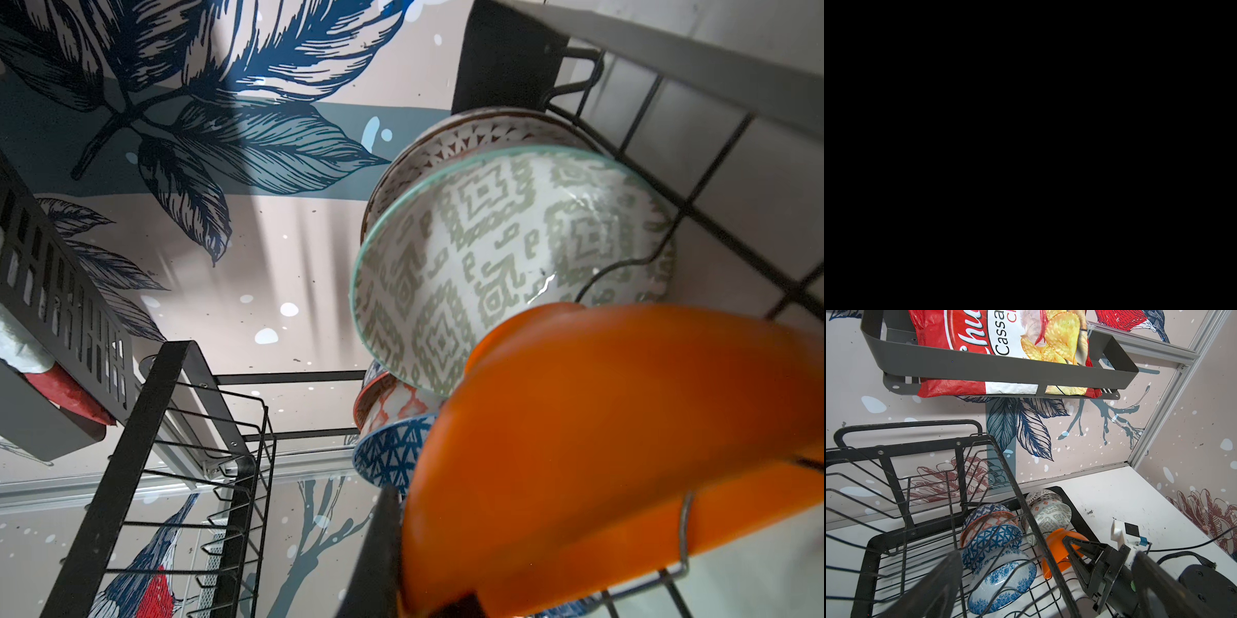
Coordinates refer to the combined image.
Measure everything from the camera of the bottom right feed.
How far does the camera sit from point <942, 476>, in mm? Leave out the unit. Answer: 489
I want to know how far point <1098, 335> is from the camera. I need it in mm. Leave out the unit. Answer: 354
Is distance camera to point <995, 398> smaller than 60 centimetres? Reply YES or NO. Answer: YES.
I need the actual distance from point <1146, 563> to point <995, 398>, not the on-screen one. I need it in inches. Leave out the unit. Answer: 16.5
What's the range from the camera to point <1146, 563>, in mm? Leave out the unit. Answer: 77
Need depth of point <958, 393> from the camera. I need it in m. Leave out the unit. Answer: 0.235
